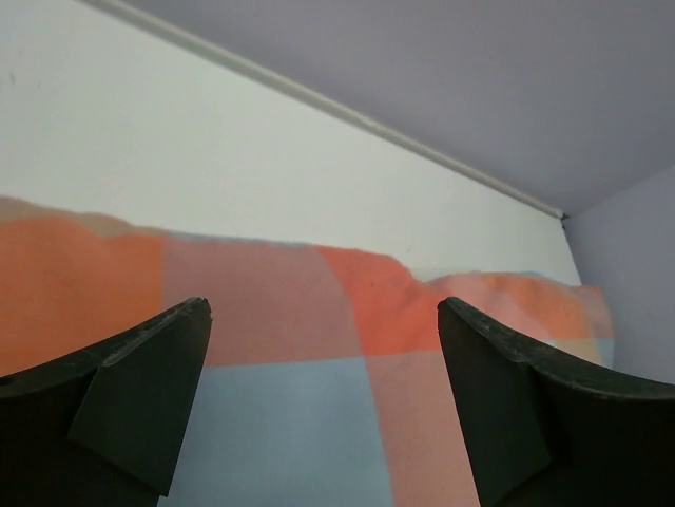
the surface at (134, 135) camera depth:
399 mm
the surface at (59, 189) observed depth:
340 mm
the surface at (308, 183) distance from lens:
497 mm
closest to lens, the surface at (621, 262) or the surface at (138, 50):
The surface at (138, 50)
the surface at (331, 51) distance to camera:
554 mm
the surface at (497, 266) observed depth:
643 mm
